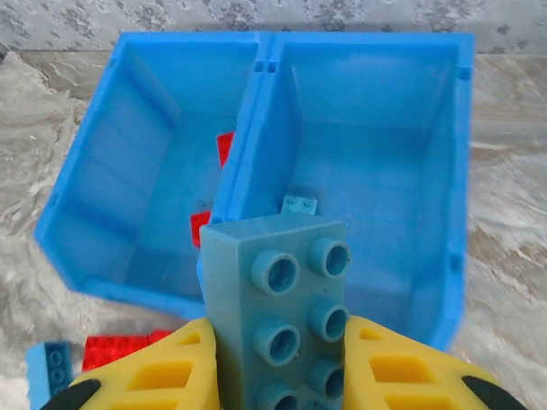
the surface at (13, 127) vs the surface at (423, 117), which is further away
the surface at (13, 127)
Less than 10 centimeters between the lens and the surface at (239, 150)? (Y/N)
N
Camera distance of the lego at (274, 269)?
about 7.9 centimeters
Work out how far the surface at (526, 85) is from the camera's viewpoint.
about 34.9 centimeters
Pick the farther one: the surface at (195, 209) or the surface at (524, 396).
the surface at (195, 209)
